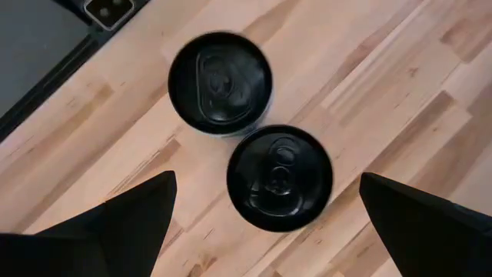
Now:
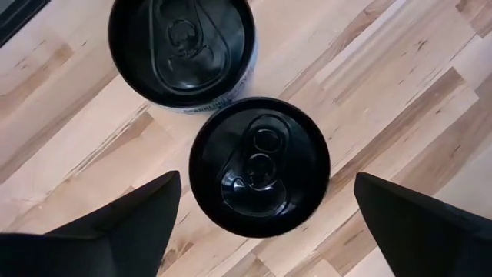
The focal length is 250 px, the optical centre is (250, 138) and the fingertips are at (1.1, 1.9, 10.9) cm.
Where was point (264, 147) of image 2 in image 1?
[282, 162]
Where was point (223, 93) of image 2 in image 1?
[250, 123]
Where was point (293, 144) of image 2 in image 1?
[303, 157]
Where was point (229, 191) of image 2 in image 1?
[256, 194]
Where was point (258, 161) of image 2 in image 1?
[278, 173]
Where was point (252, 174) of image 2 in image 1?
[274, 182]
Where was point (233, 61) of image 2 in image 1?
[257, 99]
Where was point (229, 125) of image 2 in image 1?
[254, 146]
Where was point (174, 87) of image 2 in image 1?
[214, 119]
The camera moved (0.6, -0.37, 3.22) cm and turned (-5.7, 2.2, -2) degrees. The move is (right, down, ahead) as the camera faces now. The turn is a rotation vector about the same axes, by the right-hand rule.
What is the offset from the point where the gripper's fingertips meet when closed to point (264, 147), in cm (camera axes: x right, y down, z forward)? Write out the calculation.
In image 1: (282, 162)
Lens distortion: small
With the camera's turn undone = (282, 162) rotated by (5.7, -2.2, 2) degrees = (272, 138)
Shift in y = 138 - 147 = -9 px, too small to triangulate
Estimated depth ~ 9.8 cm
Right of the camera = (x - centre x) * depth / focal length = (264 - 250) * 9.8 / 250 = 0.5 cm
Down from the camera = (y - centre y) * depth / focal length = (147 - 138) * 9.8 / 250 = 0.4 cm
Offset = (right, down, depth) - fingertips = (0.5, 0.4, 9.8) - (1.1, 1.9, 10.9) = (-0.6, -1.5, -1.1) cm
Would closing now pinch that exact spot? maybe
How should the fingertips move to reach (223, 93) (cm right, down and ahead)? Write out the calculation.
In image 1: (250, 123)
Lens distortion: small
With the camera's turn undone = (250, 123) rotated by (5.7, -2.2, 2) degrees = (241, 98)
Shift in x = 241 - 223 = 18 px
Pixels from centre = 241 - 250 = -9 px
Depth = (focal length * move right - pixels from centre * move ahead) / shift = (250 * 0.6 - (-9) * 3.22) / 18 = (150 - (-28.98)) / 18 = 178.98 / 18 = 9.9 cm
Right of the camera = (x - centre x) * depth / focal length = (223 - 250) * 9.9 / 250 = -1.1 cm
Down from the camera = (y - centre y) * depth / focal length = (93 - 138) * 9.9 / 250 = -1.8 cm
Offset = (right, down, depth) - fingertips = (-1.1, -1.8, 9.9) - (1.1, 1.9, 10.9) = (-2.2, -3.7, -1.0) cm
Would closing now pinch that exact spot? no
